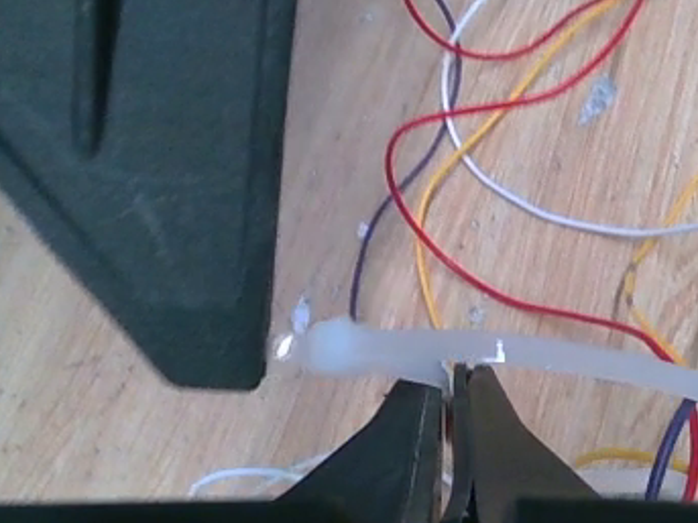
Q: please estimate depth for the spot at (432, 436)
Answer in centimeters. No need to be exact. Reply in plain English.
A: The spot at (432, 436) appears at a camera distance of 10 centimeters.
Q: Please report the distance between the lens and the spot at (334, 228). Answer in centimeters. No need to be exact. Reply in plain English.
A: The distance from the camera to the spot at (334, 228) is 27 centimeters.
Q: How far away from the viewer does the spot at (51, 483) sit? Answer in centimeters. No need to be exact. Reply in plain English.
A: The spot at (51, 483) lies at roughly 29 centimeters from the camera.
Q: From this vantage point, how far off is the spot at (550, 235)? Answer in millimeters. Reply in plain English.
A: The camera is separated from the spot at (550, 235) by 224 millimeters.
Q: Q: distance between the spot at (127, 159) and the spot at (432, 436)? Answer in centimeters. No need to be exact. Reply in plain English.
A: The actual distance between the spot at (127, 159) and the spot at (432, 436) is close to 5 centimeters.
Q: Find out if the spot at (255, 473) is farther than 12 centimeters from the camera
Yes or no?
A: yes
